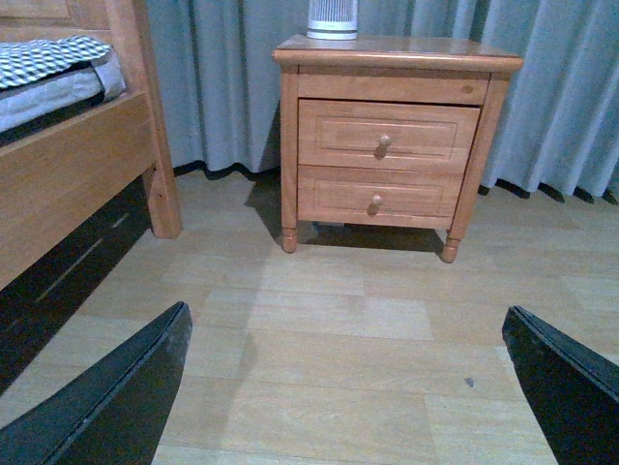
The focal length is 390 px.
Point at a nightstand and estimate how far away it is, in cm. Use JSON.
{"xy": [390, 118], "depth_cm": 78.7}
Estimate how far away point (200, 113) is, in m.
1.168
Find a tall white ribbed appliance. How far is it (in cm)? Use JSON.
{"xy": [332, 18], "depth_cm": 83.8}
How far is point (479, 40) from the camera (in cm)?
97.3
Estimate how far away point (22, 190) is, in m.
0.523
